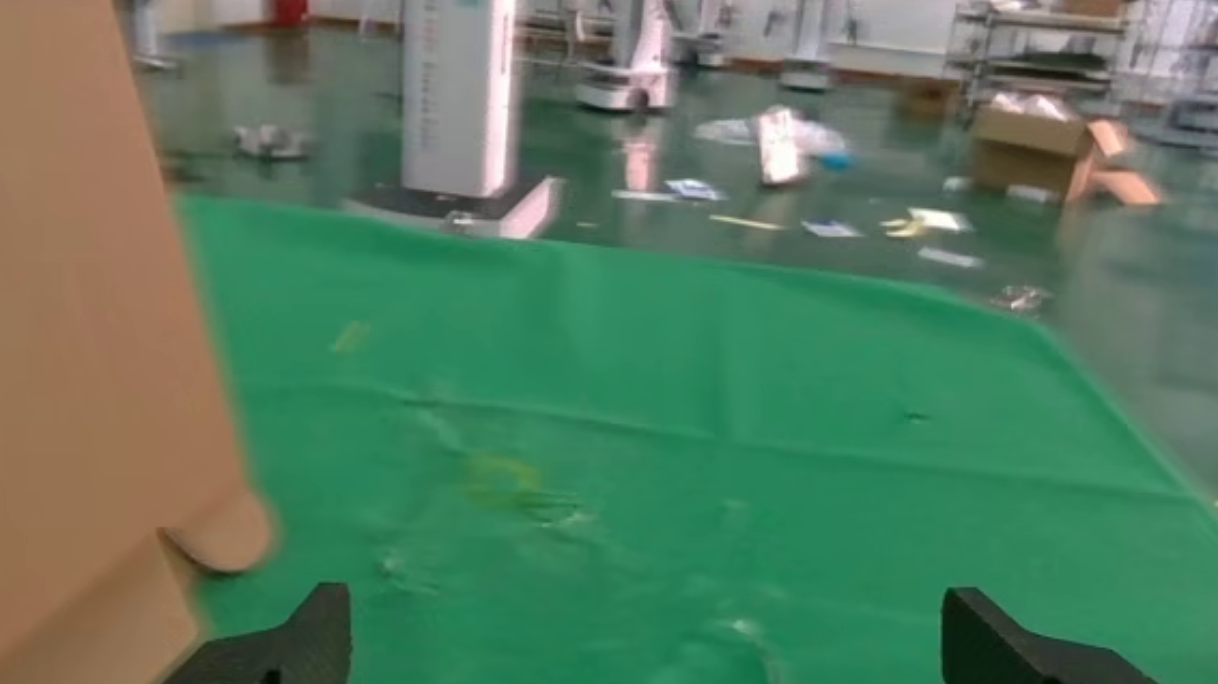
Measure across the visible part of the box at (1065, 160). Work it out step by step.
True span ≈ 35.8 cm
Edges: (1061, 198), (1071, 119)
Apparent span = √((1071 - 1061)² + (198 - 119)²) = 80 px
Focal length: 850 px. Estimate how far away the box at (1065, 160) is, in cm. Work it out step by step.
Depth = focal length · true span / apparent span = 850 · 35.8 / 80 = 380.4 cm
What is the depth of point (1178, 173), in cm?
444.7
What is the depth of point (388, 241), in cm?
82.1
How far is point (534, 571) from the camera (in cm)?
40.6
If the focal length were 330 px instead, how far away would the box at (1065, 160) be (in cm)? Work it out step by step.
Depth = focal length · true span / apparent span = 330 · 35.8 / 80 = 147.7 cm
